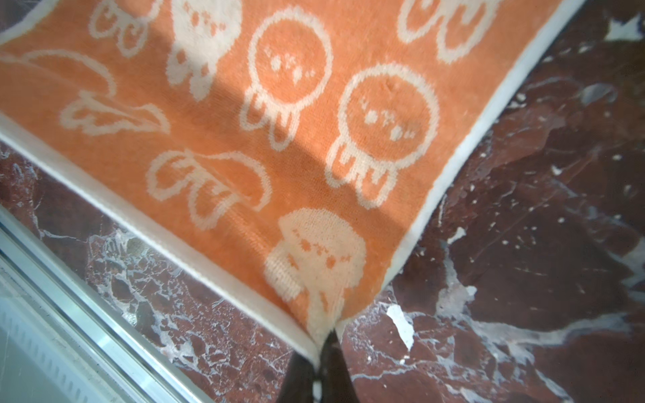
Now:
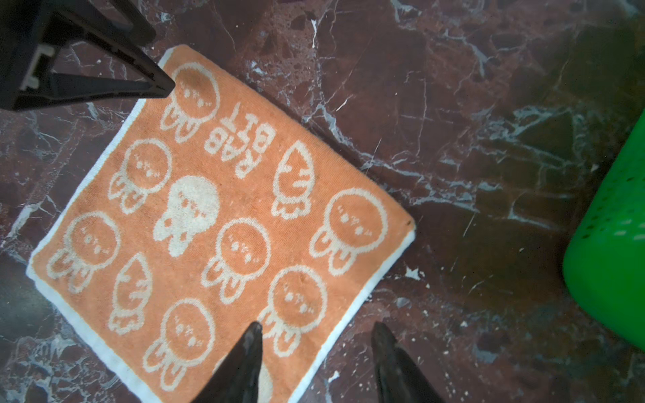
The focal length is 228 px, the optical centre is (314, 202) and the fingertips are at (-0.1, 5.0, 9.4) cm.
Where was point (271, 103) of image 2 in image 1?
out of view
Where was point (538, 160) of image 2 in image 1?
out of view
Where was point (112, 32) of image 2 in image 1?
out of view
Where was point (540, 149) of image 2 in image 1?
out of view
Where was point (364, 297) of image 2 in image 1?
[515, 85]
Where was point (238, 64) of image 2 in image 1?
out of view
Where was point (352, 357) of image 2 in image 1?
[488, 204]
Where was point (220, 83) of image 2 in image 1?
out of view
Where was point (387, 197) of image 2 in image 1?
out of view
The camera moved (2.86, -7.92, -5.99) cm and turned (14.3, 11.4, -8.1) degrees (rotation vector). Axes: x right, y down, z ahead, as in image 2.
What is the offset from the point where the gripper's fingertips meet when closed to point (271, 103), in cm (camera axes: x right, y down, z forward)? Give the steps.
In image 1: out of view, so can't triangulate
Depth by eye ≈ 20.0 cm
Right of the camera ≈ -3.8 cm
Down from the camera ≈ -8.2 cm
Offset = (right, down, depth) - fingertips = (-3.8, -8.2, 20.0) - (-0.1, 5.0, 9.4) = (-3.7, -13.2, 10.6) cm
If I closed now, would that point be between the fingertips? no
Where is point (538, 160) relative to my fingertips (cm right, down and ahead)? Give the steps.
In image 1: out of view, so can't triangulate
Depth by eye ≈ 18.7 cm
Right of the camera ≈ 18.5 cm
Down from the camera ≈ -3.2 cm
Offset = (right, down, depth) - fingertips = (18.5, -3.2, 18.7) - (-0.1, 5.0, 9.4) = (18.6, -8.2, 9.3) cm
If I closed now, would that point be between the fingertips? no
